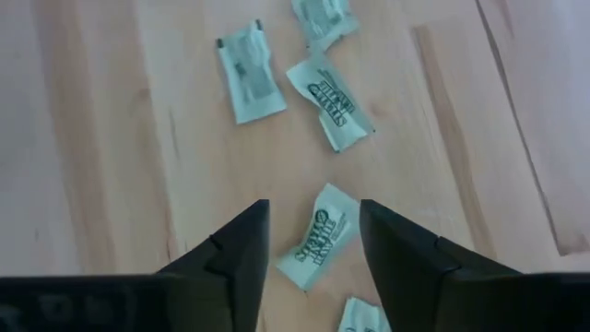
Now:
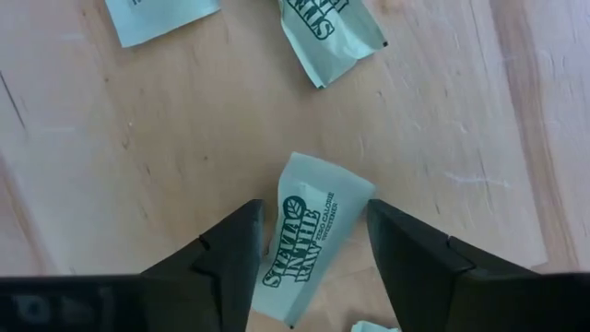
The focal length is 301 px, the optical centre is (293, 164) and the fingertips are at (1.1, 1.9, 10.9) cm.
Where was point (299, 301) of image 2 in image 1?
[313, 276]
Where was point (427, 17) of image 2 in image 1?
[398, 119]
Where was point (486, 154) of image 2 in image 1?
[437, 198]
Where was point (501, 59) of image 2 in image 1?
[444, 144]
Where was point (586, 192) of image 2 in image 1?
[503, 227]
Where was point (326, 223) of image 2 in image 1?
[338, 230]
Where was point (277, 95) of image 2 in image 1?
[313, 154]
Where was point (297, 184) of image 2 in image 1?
[325, 204]
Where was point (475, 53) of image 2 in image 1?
[427, 139]
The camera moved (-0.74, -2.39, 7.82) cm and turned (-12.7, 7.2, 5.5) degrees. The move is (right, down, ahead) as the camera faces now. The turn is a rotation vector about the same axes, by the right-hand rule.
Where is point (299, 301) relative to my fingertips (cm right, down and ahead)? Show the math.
Match in image 1: (313, 276)
Lens distortion: small
With the camera's turn undone = (313, 276) rotated by (12.7, -7.2, -5.5) degrees = (282, 204)
Disparity in y = 204 - 301 = -97 px
Pixels from centre = 204 - 164 = 40 px
Depth = (focal length * move down - pixels from centre * move ahead) / disparity = (301 * (-2.39) - 40 * 7.82) / (-97) = (-719.39 - 312.8) / (-97) = -1032.19 / (-97) = 10.6 cm
Right of the camera = (x - centre x) * depth / focal length = (299 - 293) * 10.6 / 301 = 0.2 cm
Down from the camera = (y - centre y) * depth / focal length = (301 - 164) * 10.6 / 301 = 4.8 cm
Offset = (right, down, depth) - fingertips = (0.2, 4.8, 10.6) - (1.1, 1.9, 10.9) = (-0.9, 2.9, -0.3) cm
Would the fingertips close on that exact spot? no
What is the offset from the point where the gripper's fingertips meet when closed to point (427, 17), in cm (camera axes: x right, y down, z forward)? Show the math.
Match in image 1: (398, 119)
Lens distortion: small
With the camera's turn undone = (398, 119) rotated by (12.7, -7.2, -5.5) degrees = (354, 42)
Disparity in x = 354 - 427 = -73 px
Pixels from centre = 354 - 293 = 61 px
Depth = (focal length * move right - pixels from centre * move ahead) / disparity = (301 * (-0.74) - 61 * 7.82) / (-73) = (-222.74 - 477.02) / (-73) = -699.76 / (-73) = 9.6 cm
Right of the camera = (x - centre x) * depth / focal length = (427 - 293) * 9.6 / 301 = 4.3 cm
Down from the camera = (y - centre y) * depth / focal length = (17 - 164) * 9.6 / 301 = -4.7 cm
Offset = (right, down, depth) - fingertips = (4.3, -4.7, 9.6) - (1.1, 1.9, 10.9) = (3.2, -6.6, -1.3) cm
Would the fingertips close on that exact spot? no
